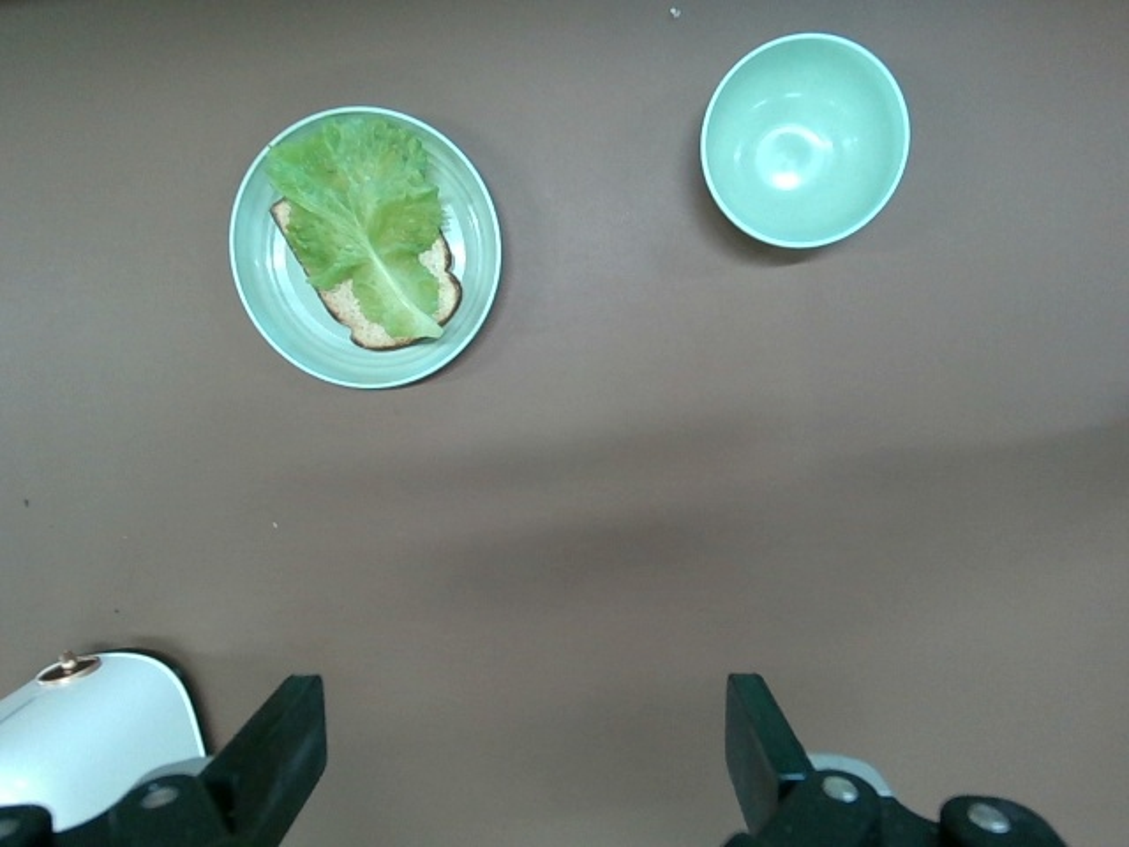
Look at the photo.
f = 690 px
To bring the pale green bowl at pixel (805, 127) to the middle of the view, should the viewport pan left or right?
Right.
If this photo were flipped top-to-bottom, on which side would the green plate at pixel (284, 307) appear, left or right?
Left.
